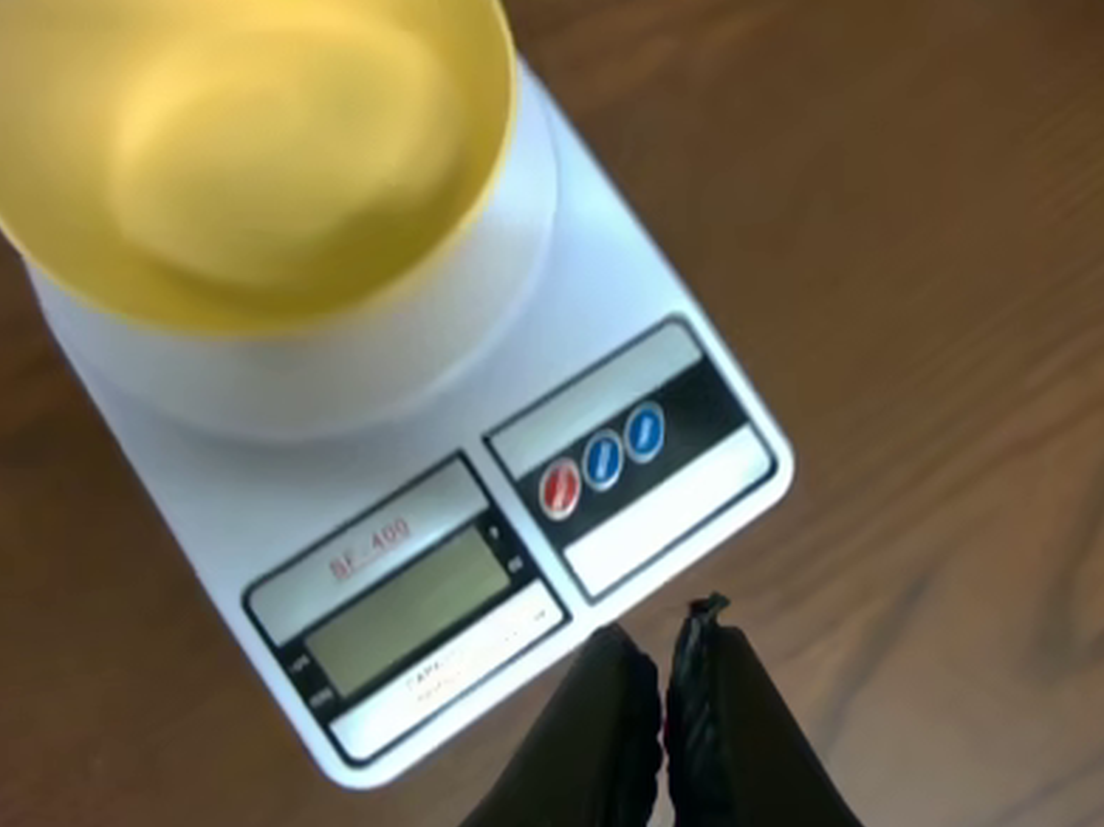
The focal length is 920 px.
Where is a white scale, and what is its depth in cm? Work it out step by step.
Pixel: (416, 546)
Edges: (181, 549), (651, 242)
Size in the image = √((651 - 181)² + (549 - 242)²) = 561 px
Physical size ≈ 15.1 cm
Depth = focal length × physical size / size in the image = 920 × 15.1 / 561 = 24.8 cm
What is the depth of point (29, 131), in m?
0.205
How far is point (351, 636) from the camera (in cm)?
23.8
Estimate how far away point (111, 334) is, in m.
0.228
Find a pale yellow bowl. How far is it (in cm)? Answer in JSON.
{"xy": [232, 86], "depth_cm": 24.5}
